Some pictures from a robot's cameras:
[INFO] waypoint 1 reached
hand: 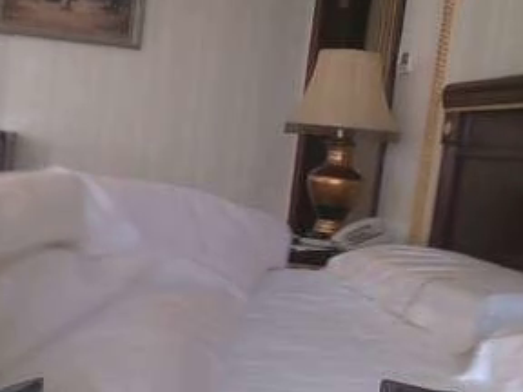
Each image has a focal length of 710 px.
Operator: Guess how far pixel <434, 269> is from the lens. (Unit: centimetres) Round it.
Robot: Approximately 176 cm.
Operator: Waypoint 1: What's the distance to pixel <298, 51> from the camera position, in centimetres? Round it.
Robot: Close to 402 cm.
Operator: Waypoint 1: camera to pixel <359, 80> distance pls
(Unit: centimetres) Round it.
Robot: I'd estimate 268 cm.
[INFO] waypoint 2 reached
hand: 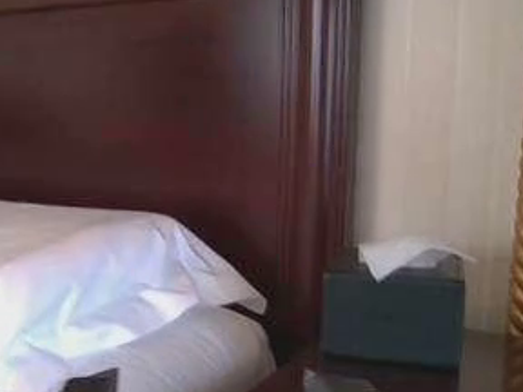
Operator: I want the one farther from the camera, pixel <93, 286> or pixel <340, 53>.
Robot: Pixel <340, 53> is further.
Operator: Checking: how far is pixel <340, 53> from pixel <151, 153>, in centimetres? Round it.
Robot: 30 cm
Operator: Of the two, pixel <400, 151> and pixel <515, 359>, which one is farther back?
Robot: Probably pixel <400, 151>.
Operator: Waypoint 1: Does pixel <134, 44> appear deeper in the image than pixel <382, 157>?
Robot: Yes
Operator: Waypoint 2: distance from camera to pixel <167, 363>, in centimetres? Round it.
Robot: About 69 cm.
